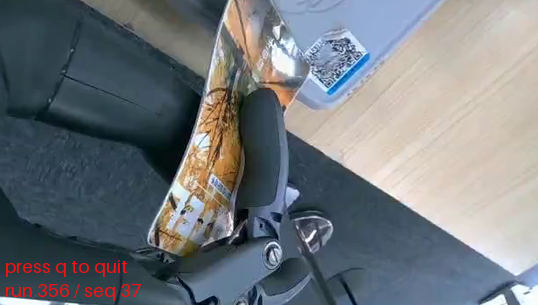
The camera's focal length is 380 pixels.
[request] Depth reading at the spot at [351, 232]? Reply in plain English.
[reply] The depth at the spot at [351, 232] is 1.80 metres.
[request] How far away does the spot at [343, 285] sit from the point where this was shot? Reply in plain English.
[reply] Seen from the camera, the spot at [343, 285] lies at a depth of 2.17 metres.
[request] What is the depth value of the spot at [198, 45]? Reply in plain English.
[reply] The distance between the lens and the spot at [198, 45] is 0.16 metres.
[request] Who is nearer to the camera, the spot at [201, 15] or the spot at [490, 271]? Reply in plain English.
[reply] In the depth comparison of the spot at [201, 15] and the spot at [490, 271], the closer one is the spot at [201, 15].
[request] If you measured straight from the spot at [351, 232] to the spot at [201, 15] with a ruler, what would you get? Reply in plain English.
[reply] The spot at [351, 232] and the spot at [201, 15] are 1.77 metres apart.
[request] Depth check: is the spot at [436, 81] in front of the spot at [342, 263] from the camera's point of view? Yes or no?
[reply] Yes
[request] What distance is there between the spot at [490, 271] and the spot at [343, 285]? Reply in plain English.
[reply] Going straight from the spot at [490, 271] to the spot at [343, 285] covers 1.33 metres.
